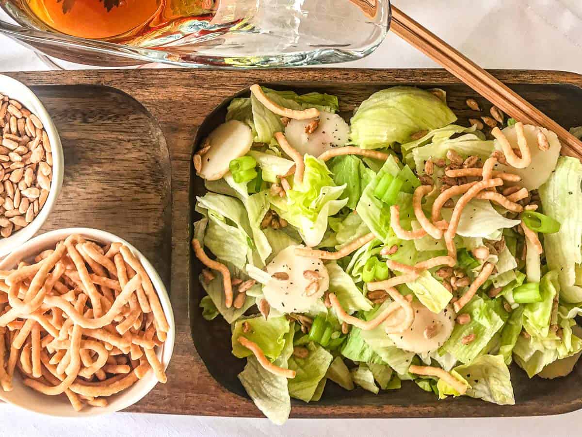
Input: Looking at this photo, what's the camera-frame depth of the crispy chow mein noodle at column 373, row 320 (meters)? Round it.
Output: 0.42 meters, roughly.
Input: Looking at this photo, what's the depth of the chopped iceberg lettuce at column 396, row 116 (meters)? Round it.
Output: 0.42 meters, roughly.
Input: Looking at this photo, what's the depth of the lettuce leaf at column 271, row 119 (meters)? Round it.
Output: 0.43 meters, roughly.
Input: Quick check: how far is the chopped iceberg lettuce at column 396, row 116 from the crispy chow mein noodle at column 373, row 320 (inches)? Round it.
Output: The distance is about 4 inches.
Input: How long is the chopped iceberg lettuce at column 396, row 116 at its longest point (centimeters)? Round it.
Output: Probably 5 centimeters.
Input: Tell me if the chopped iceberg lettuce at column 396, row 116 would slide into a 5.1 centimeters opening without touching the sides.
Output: Yes.
